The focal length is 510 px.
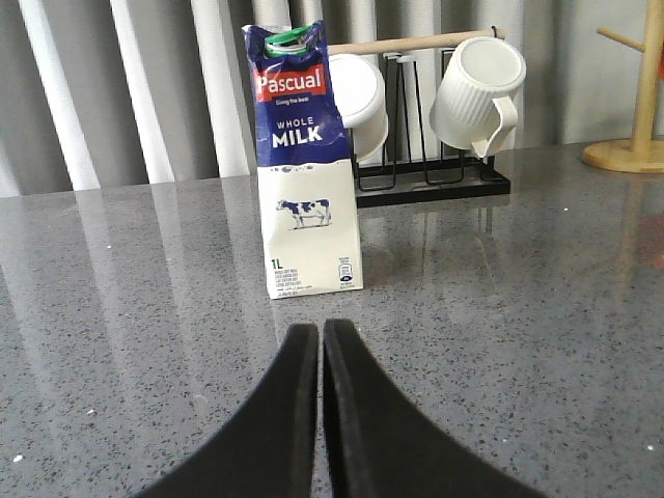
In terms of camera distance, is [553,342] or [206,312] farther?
[206,312]

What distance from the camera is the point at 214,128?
0.74 m

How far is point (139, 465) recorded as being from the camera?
258 millimetres

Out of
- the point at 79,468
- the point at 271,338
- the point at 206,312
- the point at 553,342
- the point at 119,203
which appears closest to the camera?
the point at 79,468

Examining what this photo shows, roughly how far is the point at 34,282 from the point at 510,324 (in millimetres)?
417

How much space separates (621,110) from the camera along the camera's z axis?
0.76m

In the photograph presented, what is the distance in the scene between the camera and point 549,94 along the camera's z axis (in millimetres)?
780

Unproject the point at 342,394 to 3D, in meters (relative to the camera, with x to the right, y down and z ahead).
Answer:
(0.002, 0.027, 0.082)

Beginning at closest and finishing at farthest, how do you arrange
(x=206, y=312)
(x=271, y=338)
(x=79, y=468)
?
(x=79, y=468) → (x=271, y=338) → (x=206, y=312)

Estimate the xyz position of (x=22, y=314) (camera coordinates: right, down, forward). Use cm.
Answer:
(-25.3, 7.2, 41.9)

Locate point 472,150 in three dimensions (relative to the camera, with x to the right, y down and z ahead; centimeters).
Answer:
(16.2, -8.7, 59.1)

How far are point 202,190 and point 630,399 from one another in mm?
575

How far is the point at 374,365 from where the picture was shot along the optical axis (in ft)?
0.29

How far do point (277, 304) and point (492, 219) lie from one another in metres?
0.24

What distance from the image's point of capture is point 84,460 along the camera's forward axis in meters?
0.26

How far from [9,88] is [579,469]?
32.28 inches

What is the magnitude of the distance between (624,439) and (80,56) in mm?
751

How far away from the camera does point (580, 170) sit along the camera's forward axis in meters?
0.63

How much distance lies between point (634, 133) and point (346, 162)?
48.3 cm

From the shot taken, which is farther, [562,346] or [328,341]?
[562,346]

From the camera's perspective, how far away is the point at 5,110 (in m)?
0.74

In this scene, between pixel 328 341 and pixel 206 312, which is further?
pixel 206 312

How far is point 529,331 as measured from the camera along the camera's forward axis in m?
0.33
